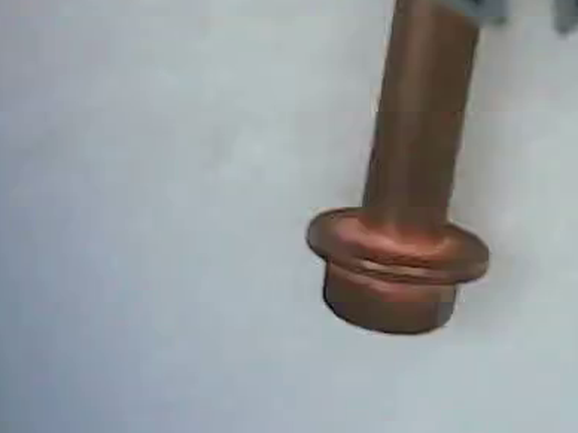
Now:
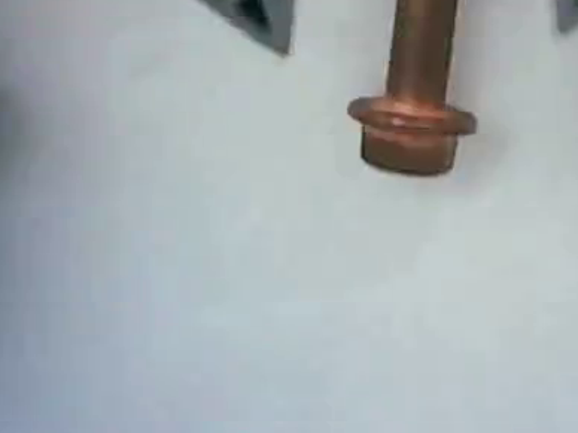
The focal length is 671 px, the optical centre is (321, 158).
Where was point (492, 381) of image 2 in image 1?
[522, 369]
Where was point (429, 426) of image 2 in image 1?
[435, 427]
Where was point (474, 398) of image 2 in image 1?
[497, 390]
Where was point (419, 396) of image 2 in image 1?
[421, 385]
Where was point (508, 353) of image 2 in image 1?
[545, 332]
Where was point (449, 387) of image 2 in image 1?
[463, 375]
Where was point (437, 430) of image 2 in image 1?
out of view
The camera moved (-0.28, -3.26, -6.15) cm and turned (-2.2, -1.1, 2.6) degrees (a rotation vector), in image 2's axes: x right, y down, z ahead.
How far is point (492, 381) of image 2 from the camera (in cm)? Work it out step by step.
Same point in image 1: (522, 369)
Lens distortion: small
With the camera's turn undone = (522, 369) rotated by (2.2, 1.1, -2.6) degrees = (543, 333)
Parallax in x = 543 - 492 = 51 px
Pixels from centre = 543 - 321 = 222 px
Depth = (focal length * move right - pixels from centre * move ahead) / parallax = (671 * (-0.28) - 222 * (-6.15)) / 51 = (-187.88 - (-1365.3)) / 51 = 1177.42 / 51 = 23.1 cm
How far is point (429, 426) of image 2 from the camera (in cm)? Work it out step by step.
Same point in image 1: (435, 427)
Lens distortion: small
With the camera's turn undone = (435, 427) rotated by (2.2, 1.1, -2.6) degrees = (458, 393)
Parallax in y = 393 - 426 = -33 px
Pixels from centre = 393 - 158 = 235 px
Depth = (focal length * move down - pixels from centre * move ahead) / parallax = (671 * (-3.26) - 235 * (-6.15)) / (-33) = (-2187.46 - (-1445.25)) / (-33) = -742.21 / (-33) = 22.5 cm
